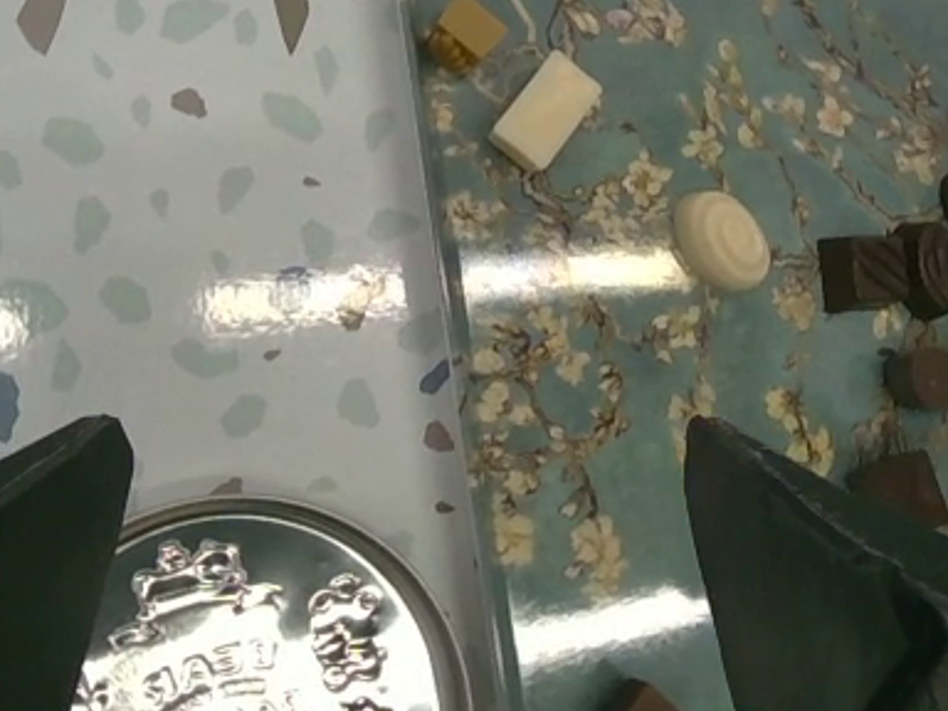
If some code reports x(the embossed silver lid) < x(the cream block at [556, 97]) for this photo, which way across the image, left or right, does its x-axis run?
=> Right.
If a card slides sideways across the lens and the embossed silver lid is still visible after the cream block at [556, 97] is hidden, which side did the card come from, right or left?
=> Right.
